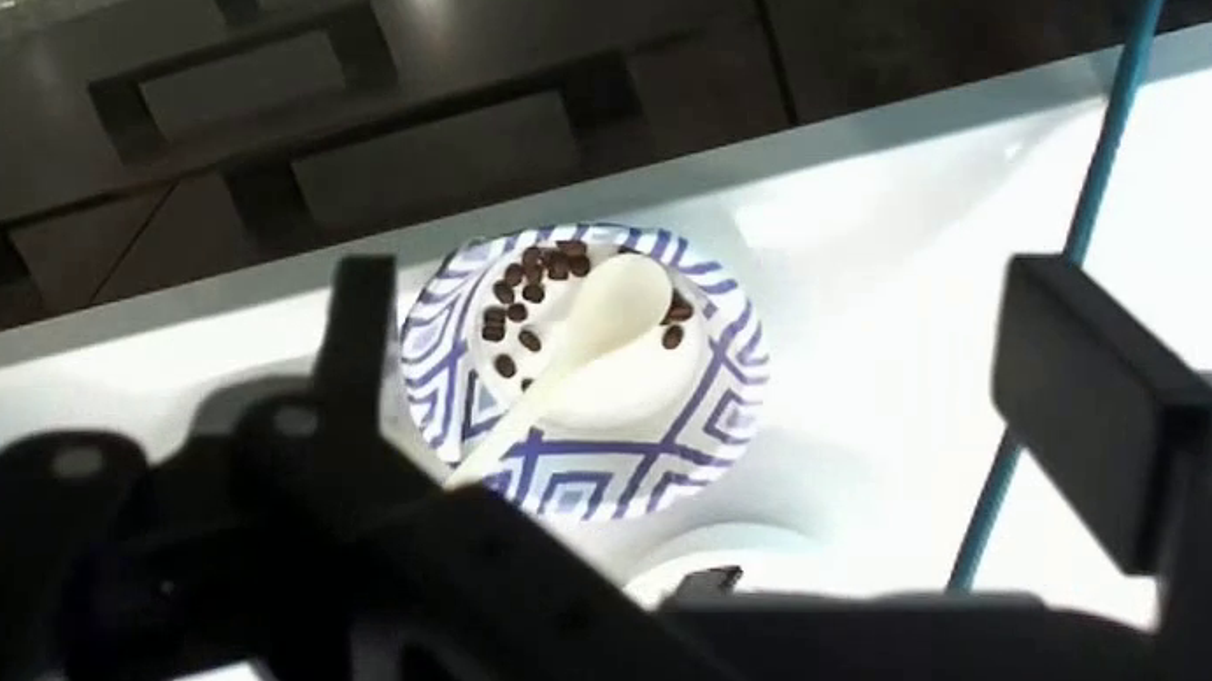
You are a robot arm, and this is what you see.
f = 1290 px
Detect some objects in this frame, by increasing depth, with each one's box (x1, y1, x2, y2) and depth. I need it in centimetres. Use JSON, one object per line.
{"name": "white spoon", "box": [446, 253, 672, 490], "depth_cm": 53.4}
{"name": "blue patterned plate", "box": [400, 223, 768, 520], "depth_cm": 54.0}

